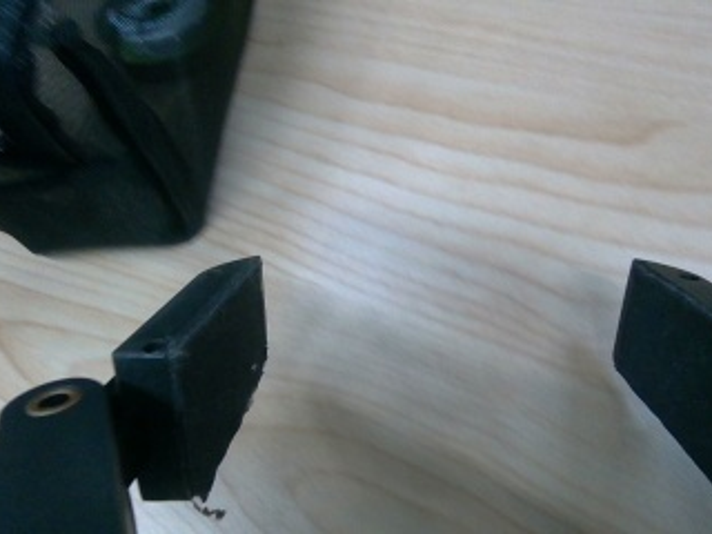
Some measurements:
Question: Find the distance between pixel <78, 112> and the camera. [metres]
Answer: 0.110 m.

Question: Find the distance between pixel <624, 143> and the camera. [metres]
Answer: 0.134 m.

Question: Find the distance between pixel <644, 288> and the camera. [metres]
Answer: 0.082 m.

Question: Find the distance between pixel <492, 27> and the camera. [metres]
Answer: 0.167 m.

Question: Find the distance between pixel <706, 96> and the camera. [metres]
Answer: 0.136 m.

Question: Find the distance between pixel <228, 497> and the camera. [metres]
Answer: 0.109 m.

Question: What's the depth to pixel <655, 321> in metres?
Answer: 0.079 m.

Question: Tell me how far it is between pixel <706, 96> and pixel <78, 112>. [metres]
Answer: 0.168 m.

